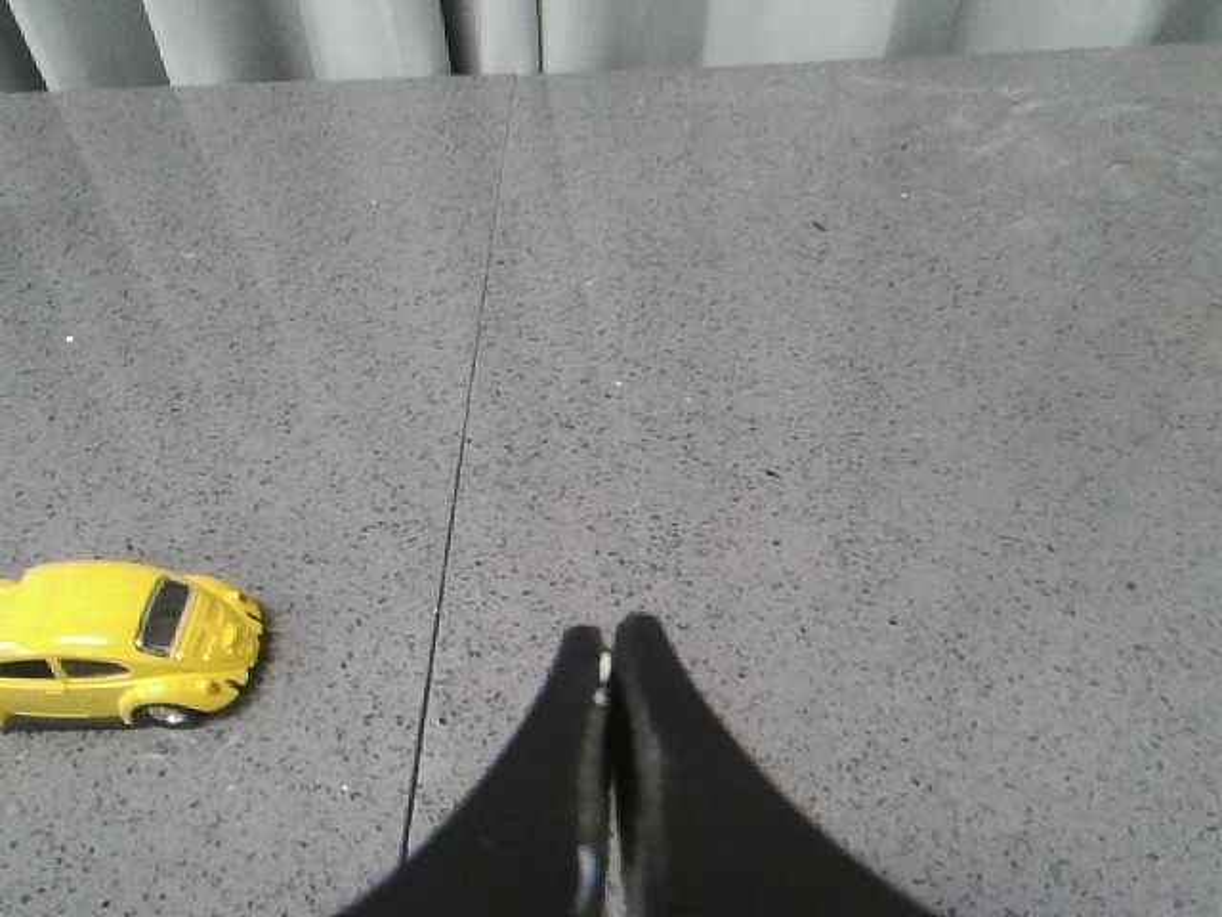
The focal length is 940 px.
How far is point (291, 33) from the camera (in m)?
0.62
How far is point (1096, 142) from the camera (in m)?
0.53
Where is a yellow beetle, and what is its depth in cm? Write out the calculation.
Position in the image: (104, 639)
Endpoints: (131, 564), (131, 723)
Size in the image = 723 − 564 = 159 px
Real size ≈ 4.8 cm
Depth = focal length × real size / size in the image = 940 × 4.8 / 159 = 28.4 cm
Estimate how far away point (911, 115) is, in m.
0.55
